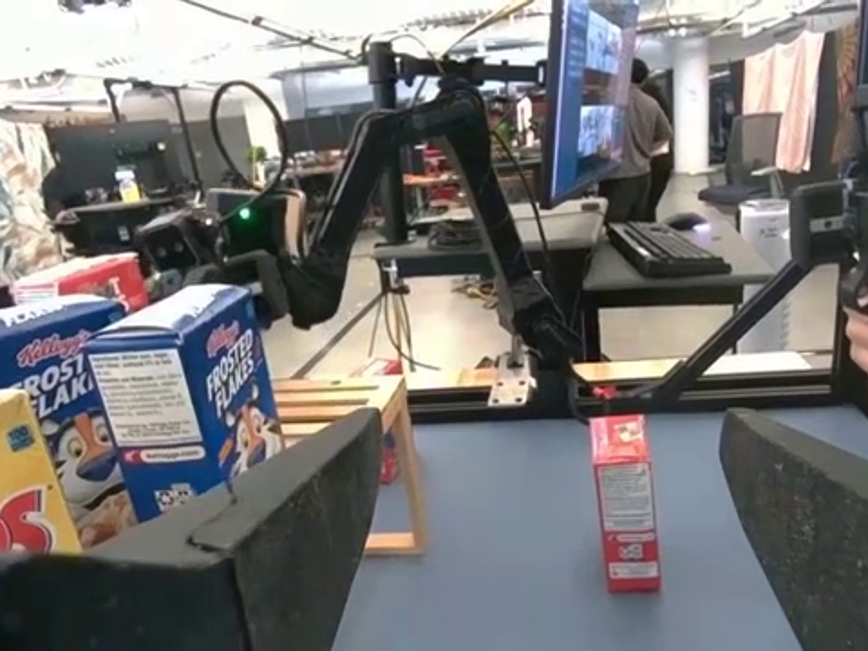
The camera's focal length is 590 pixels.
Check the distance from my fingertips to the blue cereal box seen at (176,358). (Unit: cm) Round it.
18 cm

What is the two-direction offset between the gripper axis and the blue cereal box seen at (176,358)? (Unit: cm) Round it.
left: 14 cm, then down: 3 cm

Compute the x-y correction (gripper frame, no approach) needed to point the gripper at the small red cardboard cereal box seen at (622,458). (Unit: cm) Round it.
right: 8 cm, then down: 17 cm

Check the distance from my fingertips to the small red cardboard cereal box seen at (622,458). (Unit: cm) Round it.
32 cm

